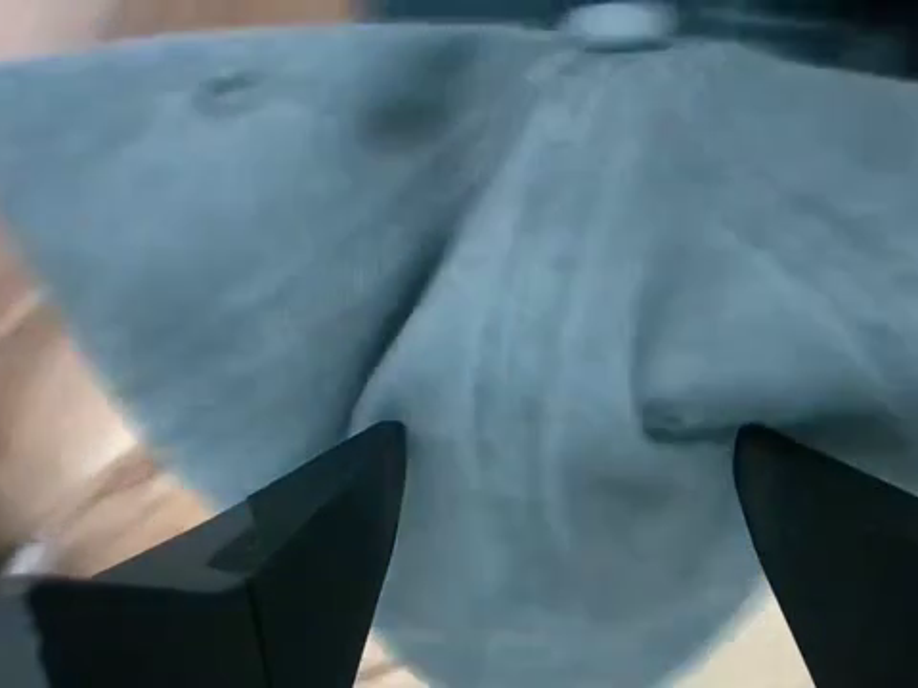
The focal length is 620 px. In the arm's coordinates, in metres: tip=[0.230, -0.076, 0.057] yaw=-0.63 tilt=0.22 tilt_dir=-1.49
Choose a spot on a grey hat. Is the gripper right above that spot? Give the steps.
Grey hat: at (544, 245)
Going straight down, the gripper lands at: (567, 416)
Offset right in the picture ≈ -0.003 m
Offset up in the picture ≈ 0.031 m
Picture right, in the arm's axes = (cos(yaw), sin(yaw)) = (cos(-0.63), sin(-0.63)) = (0.808, -0.589)
Picture up, in the arm's axes = (-sin(yaw), cos(yaw)) = (0.589, 0.808)
Move = offset right × picture right + offset up × picture up = -0.003 × (0.808, -0.589) + 0.031 × (0.589, 0.808) = (0.016, 0.027) m
Goal = tip + move = (0.230, -0.076) + (0.016, 0.027) = (0.246, -0.049) m
Distance to move = √(0.016² + 0.027²) = 0.031 m
Lined up (within 0.02 m)? 0.031 ≥ 0.02, so no
